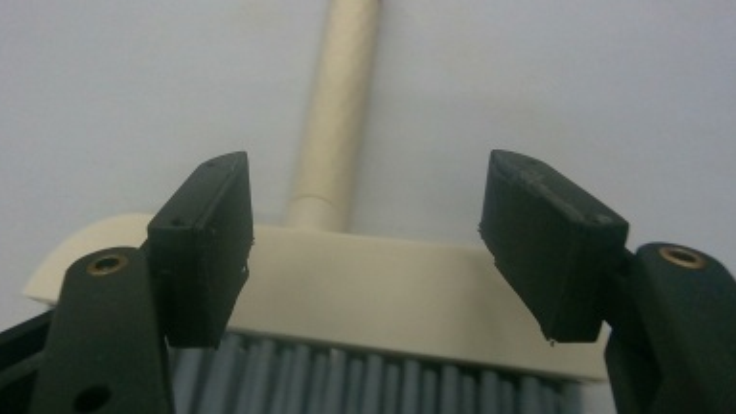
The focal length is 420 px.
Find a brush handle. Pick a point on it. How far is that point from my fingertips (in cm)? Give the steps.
Where the fingertips would meet: pixel (371, 208), depth ≈ 11.2 cm
Brush handle: pixel (326, 175), depth ≈ 14.1 cm
Forward = object depth - fingertip depth = 14.1 - 11.2 = 2.9 cm
Right of the fingertips ≈ -1.3 cm
Down from the fingertips ≈ -0.9 cm
Distance = √(forward² + right² + down²) = √(2.9² + (-1.3)² + (-0.9)²) = 3.3 cm
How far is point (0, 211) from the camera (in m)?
0.164
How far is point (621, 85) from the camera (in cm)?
16.9
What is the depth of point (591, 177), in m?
0.149
